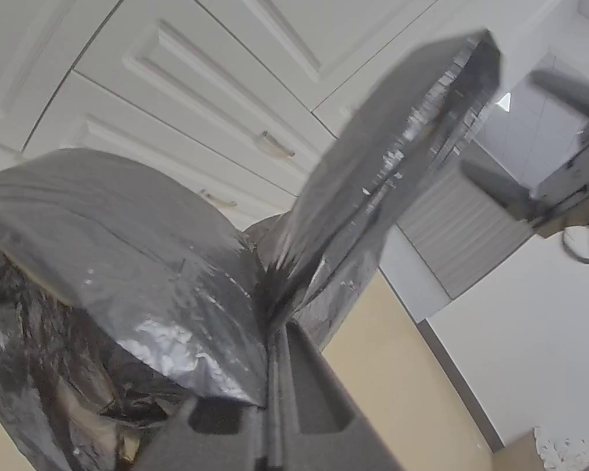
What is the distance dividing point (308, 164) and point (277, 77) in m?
0.269

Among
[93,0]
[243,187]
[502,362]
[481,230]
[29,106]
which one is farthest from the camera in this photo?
[481,230]

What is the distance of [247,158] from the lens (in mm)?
607

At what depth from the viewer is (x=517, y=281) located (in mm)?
1837

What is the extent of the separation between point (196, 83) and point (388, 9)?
37.5cm

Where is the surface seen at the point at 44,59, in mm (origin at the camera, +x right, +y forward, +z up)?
(-331, 268, 214)

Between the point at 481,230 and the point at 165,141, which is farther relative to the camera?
the point at 481,230

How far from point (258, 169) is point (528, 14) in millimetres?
912

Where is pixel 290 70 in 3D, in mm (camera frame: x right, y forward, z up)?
(-4, 466, 282)

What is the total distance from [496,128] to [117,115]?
6.120 meters

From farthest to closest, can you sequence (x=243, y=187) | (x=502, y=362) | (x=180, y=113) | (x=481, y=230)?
(x=481, y=230), (x=502, y=362), (x=243, y=187), (x=180, y=113)

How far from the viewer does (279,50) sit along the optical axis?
423 millimetres

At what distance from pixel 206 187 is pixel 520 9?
3.189 ft

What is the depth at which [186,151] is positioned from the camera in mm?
517

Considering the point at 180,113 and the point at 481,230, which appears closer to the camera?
the point at 180,113

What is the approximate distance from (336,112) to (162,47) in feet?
1.267

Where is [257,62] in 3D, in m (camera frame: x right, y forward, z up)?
(-0.058, 0.425, 0.275)

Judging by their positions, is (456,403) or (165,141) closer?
(165,141)

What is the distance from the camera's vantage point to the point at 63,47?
0.269 metres

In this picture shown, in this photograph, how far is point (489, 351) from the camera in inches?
72.10

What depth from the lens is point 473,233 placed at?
18.858 ft

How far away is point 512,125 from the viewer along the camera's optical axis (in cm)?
419.9

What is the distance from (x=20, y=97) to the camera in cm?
29.0
